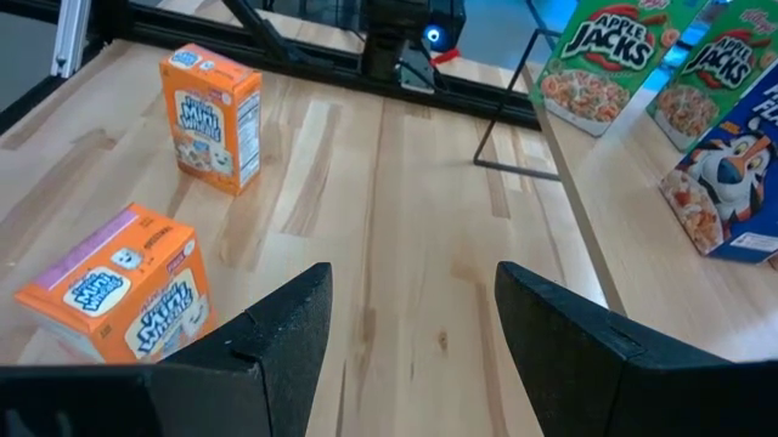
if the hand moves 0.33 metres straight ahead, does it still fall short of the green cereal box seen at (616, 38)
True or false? false
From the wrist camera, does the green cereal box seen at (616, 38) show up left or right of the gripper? Right.
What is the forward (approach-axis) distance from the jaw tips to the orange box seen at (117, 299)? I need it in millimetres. Looks like 67 millimetres.
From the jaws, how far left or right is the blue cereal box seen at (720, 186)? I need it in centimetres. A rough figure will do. Estimate: 21 centimetres right.
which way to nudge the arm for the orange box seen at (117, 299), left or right Going by the photo, left.
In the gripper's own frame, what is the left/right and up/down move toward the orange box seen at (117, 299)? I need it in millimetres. Go 141 millimetres left and 48 millimetres down.
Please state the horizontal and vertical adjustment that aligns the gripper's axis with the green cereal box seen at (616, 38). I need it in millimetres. Shift 166 millimetres right and 79 millimetres up.
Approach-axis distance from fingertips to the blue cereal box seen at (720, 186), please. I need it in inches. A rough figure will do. The blue cereal box seen at (720, 186): 6 inches.
